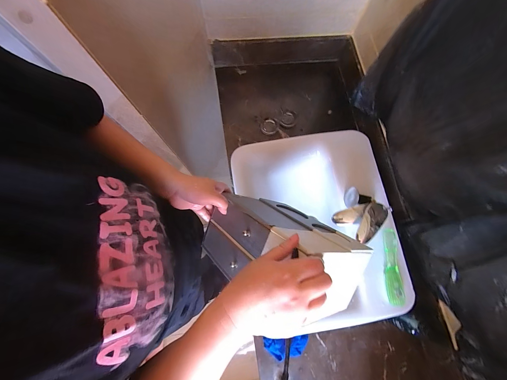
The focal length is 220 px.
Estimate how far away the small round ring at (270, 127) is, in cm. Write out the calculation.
Edge pixels: (260, 127), (278, 127)
Physical span: about 6.5 cm
Span in pixels = 278 - 260 = 18 px
Distance = focal length * physical span / span in pixels = 220 * 6.5 / 18 = 79.4 cm
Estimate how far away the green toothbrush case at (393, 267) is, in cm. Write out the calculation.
Edge pixels: (386, 228), (397, 306)
Physical span: about 20.5 cm
Span in pixels = sqrt((397 - 386)^2 + (306 - 228)^2) = 79 px
Distance = focal length * physical span / span in pixels = 220 * 20.5 / 79 = 57.1 cm
